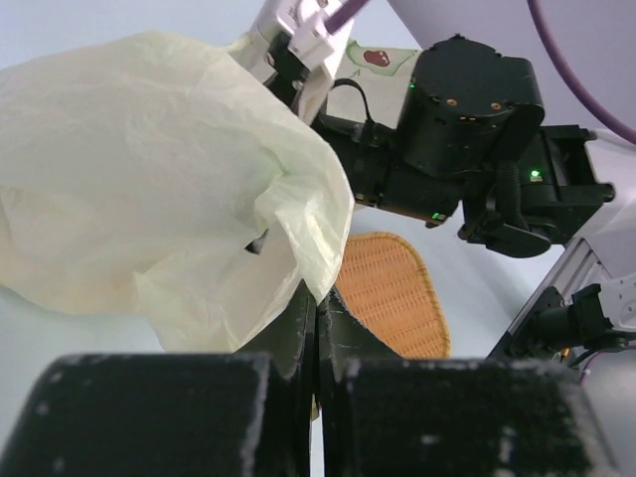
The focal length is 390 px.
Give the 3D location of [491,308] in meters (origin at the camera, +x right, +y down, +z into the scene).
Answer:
(0.266, 0.114, 0.594)

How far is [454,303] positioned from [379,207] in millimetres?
345

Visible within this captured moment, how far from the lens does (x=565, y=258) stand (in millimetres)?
749

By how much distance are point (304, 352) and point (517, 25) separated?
872mm

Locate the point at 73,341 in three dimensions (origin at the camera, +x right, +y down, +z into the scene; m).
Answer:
(-0.209, 0.091, 0.326)

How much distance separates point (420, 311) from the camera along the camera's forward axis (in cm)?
50.4

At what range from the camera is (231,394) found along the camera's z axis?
3.2 centimetres

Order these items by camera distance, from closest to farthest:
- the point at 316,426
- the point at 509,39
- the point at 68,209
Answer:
1. the point at 316,426
2. the point at 68,209
3. the point at 509,39

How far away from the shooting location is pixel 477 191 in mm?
250

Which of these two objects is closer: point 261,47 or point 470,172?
point 261,47

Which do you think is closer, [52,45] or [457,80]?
[457,80]

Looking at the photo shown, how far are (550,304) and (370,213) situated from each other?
370mm

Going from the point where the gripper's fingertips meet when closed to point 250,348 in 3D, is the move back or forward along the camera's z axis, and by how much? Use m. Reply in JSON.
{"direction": "back", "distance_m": 0.066}

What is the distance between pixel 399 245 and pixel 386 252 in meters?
0.025

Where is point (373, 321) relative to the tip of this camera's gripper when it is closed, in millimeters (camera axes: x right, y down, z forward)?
(68, 88, 324)

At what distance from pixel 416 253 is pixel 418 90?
1.146 ft

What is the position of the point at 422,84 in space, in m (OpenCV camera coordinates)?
(0.054, -0.078, 0.200)

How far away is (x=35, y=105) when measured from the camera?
204 millimetres

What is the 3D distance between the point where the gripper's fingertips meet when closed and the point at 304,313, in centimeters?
4.2

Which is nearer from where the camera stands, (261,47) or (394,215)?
(261,47)

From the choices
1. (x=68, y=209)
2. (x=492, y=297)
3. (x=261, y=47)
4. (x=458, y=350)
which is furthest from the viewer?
(x=492, y=297)

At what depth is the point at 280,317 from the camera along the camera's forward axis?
10.4cm

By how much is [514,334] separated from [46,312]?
1.971 ft

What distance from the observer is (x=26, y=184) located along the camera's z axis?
226mm

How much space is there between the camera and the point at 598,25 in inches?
26.02

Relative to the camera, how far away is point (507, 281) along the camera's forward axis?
0.639 meters

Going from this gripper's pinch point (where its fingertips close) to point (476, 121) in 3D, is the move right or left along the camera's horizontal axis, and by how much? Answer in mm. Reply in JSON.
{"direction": "right", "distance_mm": 81}
